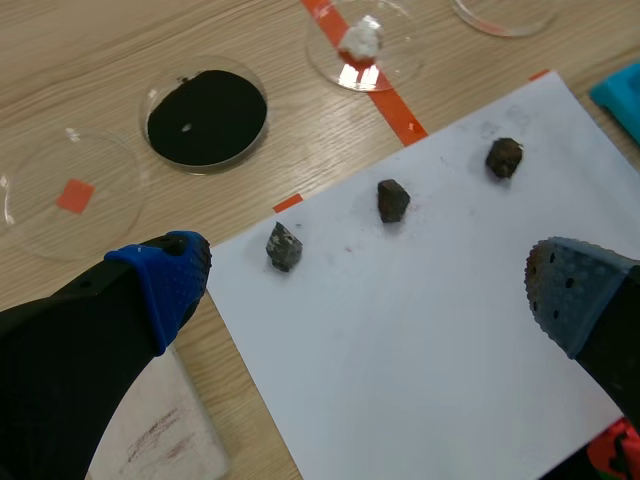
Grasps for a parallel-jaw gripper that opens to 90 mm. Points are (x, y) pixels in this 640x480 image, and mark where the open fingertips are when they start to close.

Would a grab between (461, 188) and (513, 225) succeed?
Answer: No

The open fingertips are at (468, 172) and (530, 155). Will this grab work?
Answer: Yes

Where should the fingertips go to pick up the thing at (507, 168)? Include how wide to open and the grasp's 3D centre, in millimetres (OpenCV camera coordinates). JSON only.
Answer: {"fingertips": [[486, 204], [513, 123]], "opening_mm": 68, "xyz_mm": [121, -58, 268]}

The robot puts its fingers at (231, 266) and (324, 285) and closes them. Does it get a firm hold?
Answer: No

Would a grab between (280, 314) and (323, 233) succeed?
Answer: No

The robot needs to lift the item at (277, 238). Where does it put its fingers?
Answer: [[251, 259], [317, 243]]

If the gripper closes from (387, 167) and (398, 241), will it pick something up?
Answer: Yes

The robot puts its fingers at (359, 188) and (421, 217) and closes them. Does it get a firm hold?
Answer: Yes

